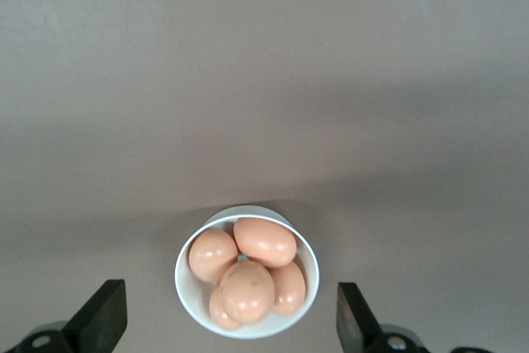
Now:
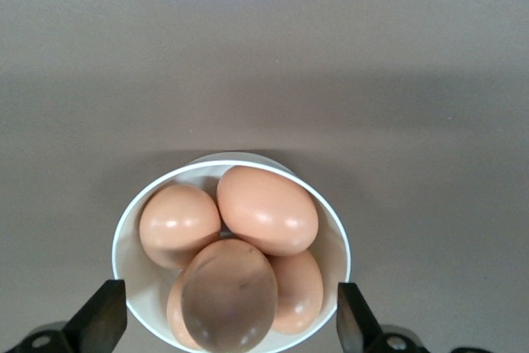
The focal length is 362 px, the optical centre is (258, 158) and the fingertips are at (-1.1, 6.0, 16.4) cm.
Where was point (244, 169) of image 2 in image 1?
[249, 217]
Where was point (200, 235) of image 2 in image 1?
[226, 259]
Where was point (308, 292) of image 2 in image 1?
[295, 288]
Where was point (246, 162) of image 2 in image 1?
[250, 215]
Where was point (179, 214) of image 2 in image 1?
[213, 248]
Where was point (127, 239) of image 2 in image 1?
[182, 266]
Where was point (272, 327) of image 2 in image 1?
[274, 312]
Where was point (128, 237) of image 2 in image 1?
[183, 264]
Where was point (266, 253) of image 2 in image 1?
[267, 267]
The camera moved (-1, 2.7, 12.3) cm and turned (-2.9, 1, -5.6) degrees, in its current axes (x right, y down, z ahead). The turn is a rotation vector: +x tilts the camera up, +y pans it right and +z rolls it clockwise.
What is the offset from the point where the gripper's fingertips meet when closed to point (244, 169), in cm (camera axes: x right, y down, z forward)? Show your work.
Same point in image 1: (249, 217)
Lens distortion: small
Without the rotation = (249, 217) rotated by (2.9, -1, 5.6) degrees = (238, 197)
Disparity in y = 197 − 169 = 28 px
Pixels from centre = 197 − 158 = 39 px
Depth = (focal length × move down − pixels from centre × move ahead) ÷ disparity = (362 × 2.7 − 39 × 12.3) ÷ 28 = (977.4 − 479.7) ÷ 28 = 497.7 ÷ 28 = 17.8 cm
Right of the camera = (x − centre x) × depth ÷ focal length = (244 − 258) × 17.8 ÷ 362 = -0.7 cm
Down from the camera = (y − centre y) × depth ÷ focal length = (169 − 158) × 17.8 ÷ 362 = 0.5 cm
Offset = (right, down, depth) − fingertips = (-0.7, 0.5, 17.8) − (-1.1, 6.0, 16.4) = (0.4, -5.5, 1.4) cm
Would closing now pinch that exact spot? no
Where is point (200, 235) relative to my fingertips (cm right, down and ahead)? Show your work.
Same point in image 1: (226, 259)
Lens distortion: small, but the point shifts too little to triangulate reliably
Estimated depth ≈ 17.7 cm
Right of the camera = (x − centre x) × depth ÷ focal length = (200 − 258) × 17.7 ÷ 362 = -2.8 cm
Down from the camera = (y − centre y) × depth ÷ focal length = (235 − 158) × 17.7 ÷ 362 = 3.8 cm
Offset = (right, down, depth) − fingertips = (-2.8, 3.8, 17.7) − (-1.1, 6.0, 16.4) = (-1.7, -2.2, 1.3) cm
Would closing now pinch that exact spot? no
